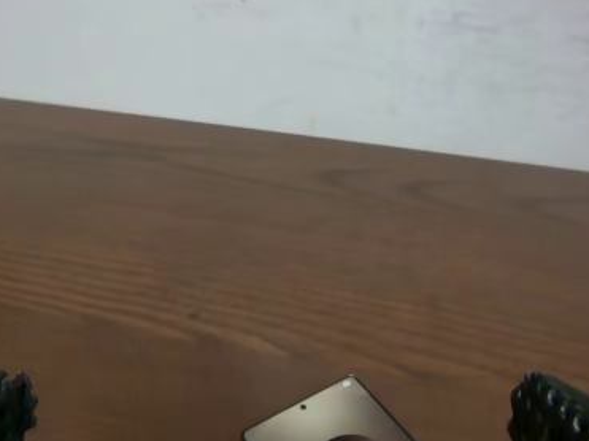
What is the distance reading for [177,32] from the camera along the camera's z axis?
568 mm

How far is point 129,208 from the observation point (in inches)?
17.42

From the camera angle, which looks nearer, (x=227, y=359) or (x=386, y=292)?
(x=227, y=359)

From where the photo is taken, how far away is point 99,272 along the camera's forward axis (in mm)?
367

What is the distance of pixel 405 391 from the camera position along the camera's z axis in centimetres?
30.4

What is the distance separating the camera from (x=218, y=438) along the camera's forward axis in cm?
26.4

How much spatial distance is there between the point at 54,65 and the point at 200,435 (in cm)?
51.0

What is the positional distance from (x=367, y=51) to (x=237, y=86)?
15.1 cm

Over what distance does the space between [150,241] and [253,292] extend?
99 mm

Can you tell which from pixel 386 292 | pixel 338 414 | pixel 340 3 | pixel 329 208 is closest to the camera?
pixel 338 414

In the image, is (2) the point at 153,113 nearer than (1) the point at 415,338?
No

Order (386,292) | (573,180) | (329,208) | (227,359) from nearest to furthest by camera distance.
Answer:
(227,359)
(386,292)
(329,208)
(573,180)

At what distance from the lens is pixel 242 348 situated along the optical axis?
0.320 m

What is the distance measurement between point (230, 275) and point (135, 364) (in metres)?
0.102

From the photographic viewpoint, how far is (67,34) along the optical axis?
0.583 meters

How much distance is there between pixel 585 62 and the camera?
0.543 metres

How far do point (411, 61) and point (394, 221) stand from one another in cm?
19.7

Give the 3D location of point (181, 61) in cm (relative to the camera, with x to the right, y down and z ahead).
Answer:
(-12.9, -18.3, 58.4)

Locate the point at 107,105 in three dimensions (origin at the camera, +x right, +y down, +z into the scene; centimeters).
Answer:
(-23.0, -14.1, 62.2)

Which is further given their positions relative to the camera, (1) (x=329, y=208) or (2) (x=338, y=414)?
(1) (x=329, y=208)

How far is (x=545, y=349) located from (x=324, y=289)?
0.151 m

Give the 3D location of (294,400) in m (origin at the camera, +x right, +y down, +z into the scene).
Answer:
(0.000, 0.101, 0.290)

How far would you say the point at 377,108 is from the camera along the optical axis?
1.933 ft
